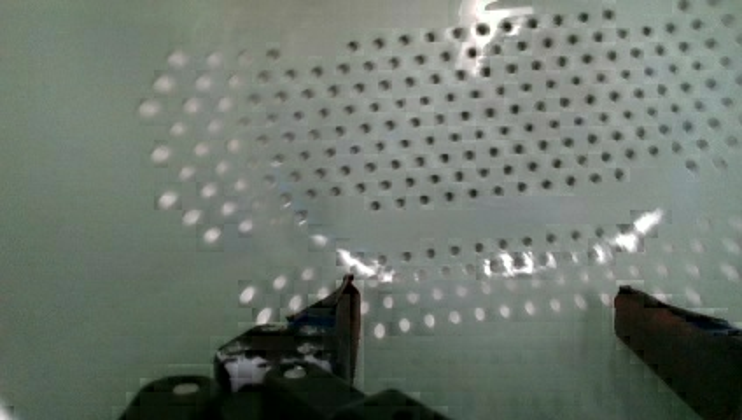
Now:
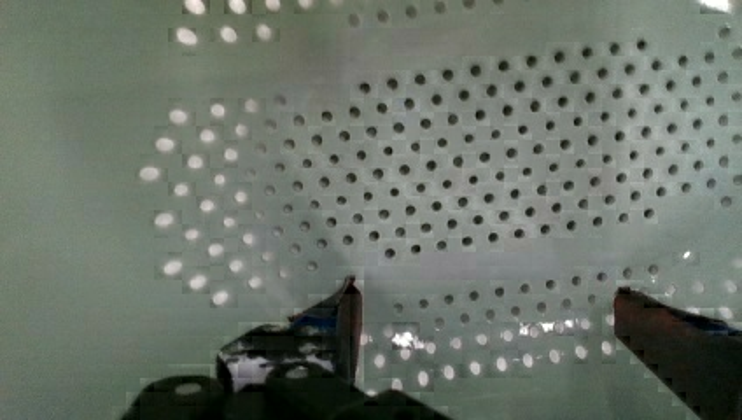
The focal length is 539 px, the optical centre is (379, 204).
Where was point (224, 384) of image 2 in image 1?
on the gripper
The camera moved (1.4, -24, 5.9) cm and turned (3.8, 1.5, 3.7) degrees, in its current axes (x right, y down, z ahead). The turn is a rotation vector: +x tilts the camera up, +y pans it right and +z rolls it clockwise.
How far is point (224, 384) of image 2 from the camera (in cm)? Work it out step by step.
Same point in image 1: it moves with the camera, so can't triangulate
Depth by eye ≈ 10.1 cm
